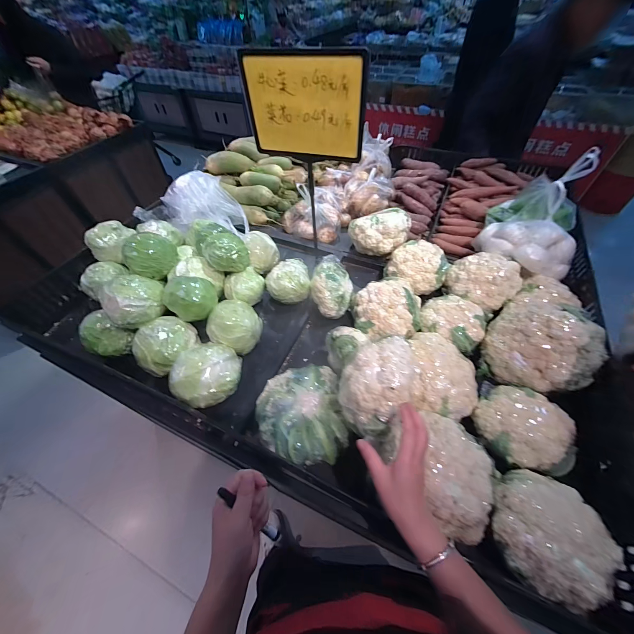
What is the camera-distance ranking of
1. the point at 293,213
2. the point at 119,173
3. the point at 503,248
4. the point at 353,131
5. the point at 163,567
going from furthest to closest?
the point at 119,173, the point at 163,567, the point at 293,213, the point at 503,248, the point at 353,131

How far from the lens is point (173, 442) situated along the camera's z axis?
1743 mm

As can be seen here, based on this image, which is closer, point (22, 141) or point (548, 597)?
point (548, 597)

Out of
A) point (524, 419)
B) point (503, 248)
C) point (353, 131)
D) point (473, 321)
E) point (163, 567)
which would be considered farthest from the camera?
point (163, 567)

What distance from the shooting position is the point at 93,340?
738 mm

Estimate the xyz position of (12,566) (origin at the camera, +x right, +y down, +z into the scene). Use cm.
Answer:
(-146.3, 120.0, 129.0)

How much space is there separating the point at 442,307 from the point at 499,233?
1.149ft

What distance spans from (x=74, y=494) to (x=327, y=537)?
139.9 cm

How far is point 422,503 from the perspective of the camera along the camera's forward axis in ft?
1.245

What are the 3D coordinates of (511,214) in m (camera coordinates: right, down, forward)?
(0.678, -0.357, 0.938)

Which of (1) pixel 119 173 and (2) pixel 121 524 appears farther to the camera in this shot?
(1) pixel 119 173

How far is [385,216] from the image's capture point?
0.918 meters

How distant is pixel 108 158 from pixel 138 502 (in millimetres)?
2245

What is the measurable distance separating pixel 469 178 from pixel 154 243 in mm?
1359

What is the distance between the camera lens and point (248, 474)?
365 mm

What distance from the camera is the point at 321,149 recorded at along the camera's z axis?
0.700 metres

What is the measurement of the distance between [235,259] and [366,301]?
1.388 ft

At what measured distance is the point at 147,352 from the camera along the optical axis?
0.697m

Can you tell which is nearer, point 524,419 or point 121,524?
point 524,419

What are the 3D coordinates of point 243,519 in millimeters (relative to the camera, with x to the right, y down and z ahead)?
(-94, 257, 341)

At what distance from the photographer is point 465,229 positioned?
1.051 m

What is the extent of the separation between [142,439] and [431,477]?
1.832 metres

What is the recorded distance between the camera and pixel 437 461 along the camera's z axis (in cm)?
48.7
